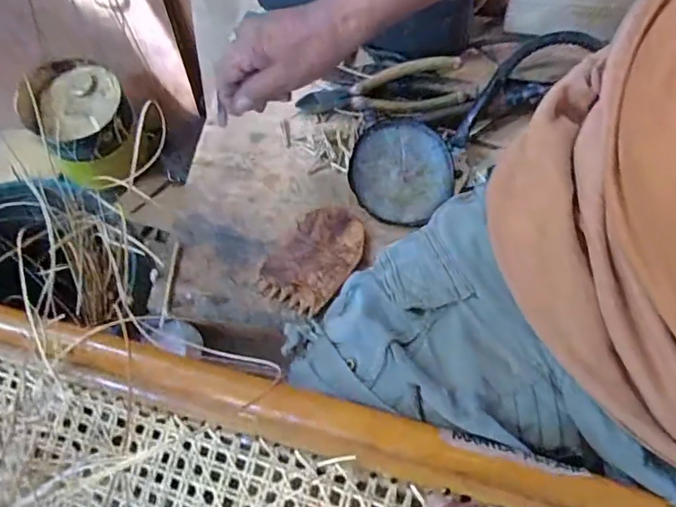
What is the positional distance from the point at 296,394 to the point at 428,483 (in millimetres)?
100

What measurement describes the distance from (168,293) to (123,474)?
0.165 meters

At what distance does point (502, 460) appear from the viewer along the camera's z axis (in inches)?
12.38

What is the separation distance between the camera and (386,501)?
316 millimetres

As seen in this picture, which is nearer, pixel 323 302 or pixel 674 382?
pixel 674 382

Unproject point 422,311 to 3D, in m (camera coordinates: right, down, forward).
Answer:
(0.056, 0.039, 0.337)

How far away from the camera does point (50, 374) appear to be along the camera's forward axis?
0.360m

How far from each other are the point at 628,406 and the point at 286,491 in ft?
0.705

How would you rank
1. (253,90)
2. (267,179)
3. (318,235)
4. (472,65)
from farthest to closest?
(472,65), (267,179), (318,235), (253,90)

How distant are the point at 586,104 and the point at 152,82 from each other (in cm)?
80.9

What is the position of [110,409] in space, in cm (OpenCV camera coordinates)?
(-16.1, 11.0, 35.1)

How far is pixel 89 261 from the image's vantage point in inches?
22.77

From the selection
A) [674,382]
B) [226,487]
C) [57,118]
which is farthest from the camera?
[57,118]

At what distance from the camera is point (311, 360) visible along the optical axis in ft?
1.217

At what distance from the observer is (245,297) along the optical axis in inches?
17.89

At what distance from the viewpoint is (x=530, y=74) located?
513 mm

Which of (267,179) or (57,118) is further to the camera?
(57,118)

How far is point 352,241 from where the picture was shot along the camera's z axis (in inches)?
18.14

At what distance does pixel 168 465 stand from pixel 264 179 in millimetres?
277

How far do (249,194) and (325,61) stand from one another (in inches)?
6.43

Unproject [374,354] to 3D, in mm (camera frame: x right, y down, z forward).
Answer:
(25, 69, 343)

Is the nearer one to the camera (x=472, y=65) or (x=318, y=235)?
(x=318, y=235)

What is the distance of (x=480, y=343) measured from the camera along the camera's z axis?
325mm
